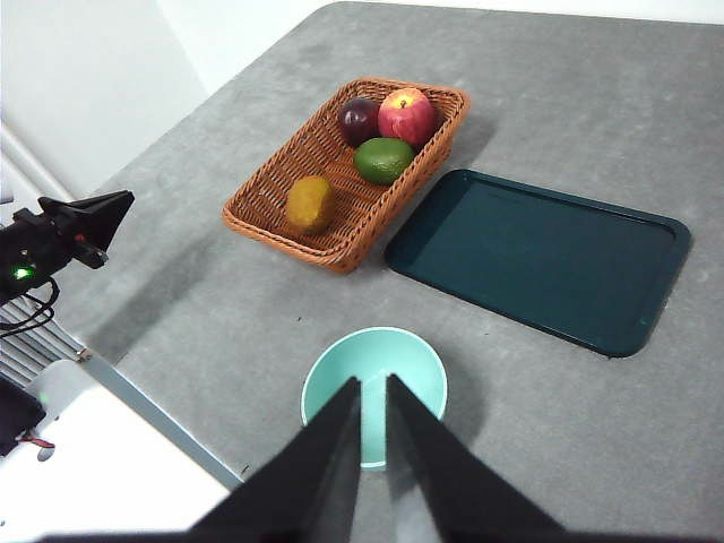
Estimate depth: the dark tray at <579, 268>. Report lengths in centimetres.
48.8 centimetres
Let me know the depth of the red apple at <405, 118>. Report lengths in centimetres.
59.6 centimetres
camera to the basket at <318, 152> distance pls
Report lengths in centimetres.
66.5 centimetres
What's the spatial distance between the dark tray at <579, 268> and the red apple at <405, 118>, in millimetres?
261 millimetres
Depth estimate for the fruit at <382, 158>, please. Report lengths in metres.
0.585 metres
